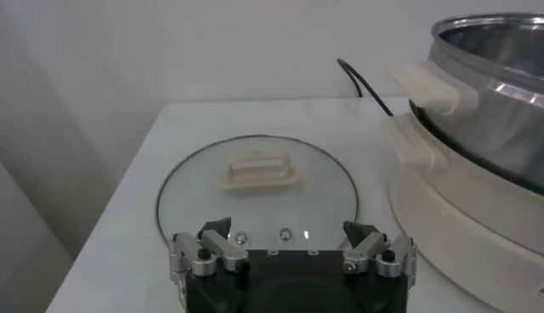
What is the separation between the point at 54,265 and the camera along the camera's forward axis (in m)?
0.62

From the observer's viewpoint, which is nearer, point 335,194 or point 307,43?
point 335,194

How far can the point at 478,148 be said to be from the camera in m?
0.23

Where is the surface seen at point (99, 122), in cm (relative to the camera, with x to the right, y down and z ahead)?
(-39.6, -8.1, 63.3)

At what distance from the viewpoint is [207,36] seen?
551mm

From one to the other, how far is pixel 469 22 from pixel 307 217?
0.993 feet

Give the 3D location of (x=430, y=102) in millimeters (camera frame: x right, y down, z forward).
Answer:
(126, -44, 222)

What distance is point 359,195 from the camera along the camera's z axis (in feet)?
1.31

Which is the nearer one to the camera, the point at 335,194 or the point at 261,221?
the point at 261,221

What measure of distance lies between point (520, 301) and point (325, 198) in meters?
0.22

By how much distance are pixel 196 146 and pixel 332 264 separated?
0.39m

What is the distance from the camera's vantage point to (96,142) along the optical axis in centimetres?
66.2

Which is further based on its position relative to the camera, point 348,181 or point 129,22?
point 129,22

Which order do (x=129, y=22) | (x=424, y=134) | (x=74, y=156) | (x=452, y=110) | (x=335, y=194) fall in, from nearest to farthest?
(x=452, y=110), (x=424, y=134), (x=335, y=194), (x=129, y=22), (x=74, y=156)

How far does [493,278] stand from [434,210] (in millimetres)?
73

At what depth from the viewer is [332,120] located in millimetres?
562

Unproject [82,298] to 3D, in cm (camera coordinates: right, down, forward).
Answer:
(-20.0, 14.7, 28.9)

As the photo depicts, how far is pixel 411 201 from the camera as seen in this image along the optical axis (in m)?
0.32

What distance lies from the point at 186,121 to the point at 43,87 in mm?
319

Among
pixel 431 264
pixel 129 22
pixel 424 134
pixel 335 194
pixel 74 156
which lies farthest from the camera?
pixel 74 156

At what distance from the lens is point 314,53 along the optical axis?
22.99 inches

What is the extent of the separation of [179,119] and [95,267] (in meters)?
0.32

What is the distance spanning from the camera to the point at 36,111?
60.8 centimetres
